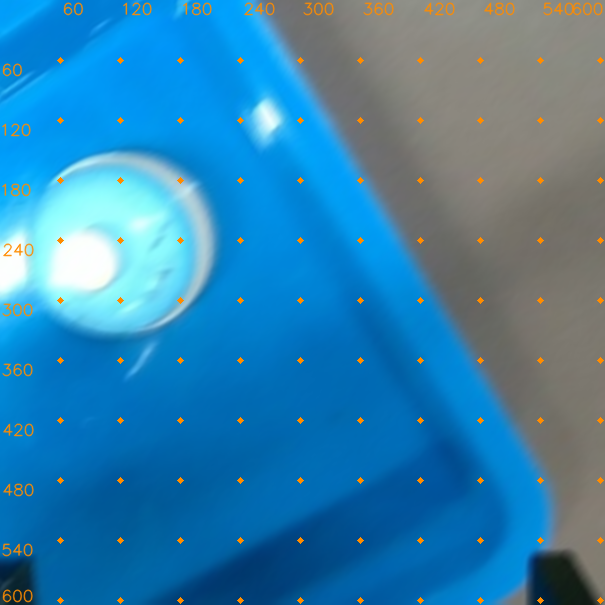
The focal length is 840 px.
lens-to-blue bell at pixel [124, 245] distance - 269 mm
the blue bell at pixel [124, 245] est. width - 62 mm
